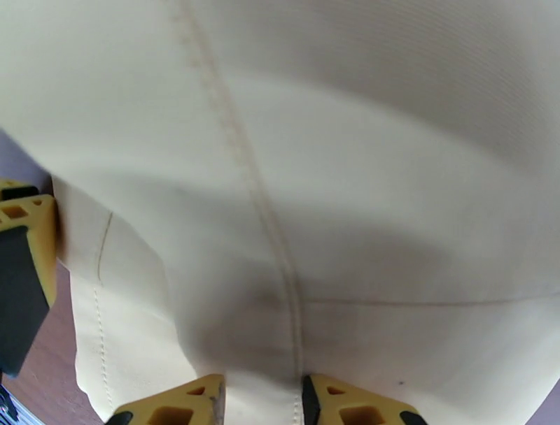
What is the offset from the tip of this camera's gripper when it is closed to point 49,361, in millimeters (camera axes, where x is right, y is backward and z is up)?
(-147, -40, -34)

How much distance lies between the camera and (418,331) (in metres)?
0.081

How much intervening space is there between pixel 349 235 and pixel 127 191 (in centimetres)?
6.6

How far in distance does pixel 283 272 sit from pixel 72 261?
0.285 ft

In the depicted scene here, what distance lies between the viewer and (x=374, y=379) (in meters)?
0.085

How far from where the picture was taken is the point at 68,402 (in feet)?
0.471

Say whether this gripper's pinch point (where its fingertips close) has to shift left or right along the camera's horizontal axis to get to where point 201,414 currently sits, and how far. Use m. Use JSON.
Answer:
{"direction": "left", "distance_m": 0.021}

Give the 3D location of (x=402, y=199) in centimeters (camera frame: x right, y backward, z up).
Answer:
(3.3, -7.0, 0.8)

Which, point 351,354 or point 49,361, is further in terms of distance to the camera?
point 49,361

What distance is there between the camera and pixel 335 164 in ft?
0.228

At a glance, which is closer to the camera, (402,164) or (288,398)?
(402,164)

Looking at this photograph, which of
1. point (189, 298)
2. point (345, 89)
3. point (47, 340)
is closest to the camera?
point (345, 89)

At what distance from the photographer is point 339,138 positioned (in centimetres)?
6.8

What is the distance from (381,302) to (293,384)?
0.129ft

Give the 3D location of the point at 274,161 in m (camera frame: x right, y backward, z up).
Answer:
(0.000, -0.071, 0.017)

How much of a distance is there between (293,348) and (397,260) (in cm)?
4.0

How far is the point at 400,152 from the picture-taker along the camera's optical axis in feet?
0.220

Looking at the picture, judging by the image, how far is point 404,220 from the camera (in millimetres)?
72

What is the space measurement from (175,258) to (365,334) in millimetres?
62

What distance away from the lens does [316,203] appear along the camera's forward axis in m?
0.073

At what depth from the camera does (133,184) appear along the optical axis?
8.1cm

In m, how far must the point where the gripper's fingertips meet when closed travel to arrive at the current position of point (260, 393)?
0.010

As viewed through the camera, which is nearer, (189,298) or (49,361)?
(189,298)

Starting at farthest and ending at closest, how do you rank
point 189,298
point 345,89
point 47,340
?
1. point 47,340
2. point 189,298
3. point 345,89

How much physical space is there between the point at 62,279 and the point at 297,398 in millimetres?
113

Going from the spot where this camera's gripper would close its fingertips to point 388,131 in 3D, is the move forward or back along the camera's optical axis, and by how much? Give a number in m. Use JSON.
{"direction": "back", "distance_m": 0.024}

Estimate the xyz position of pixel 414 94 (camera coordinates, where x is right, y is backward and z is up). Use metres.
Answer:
(0.036, -0.062, 0.035)
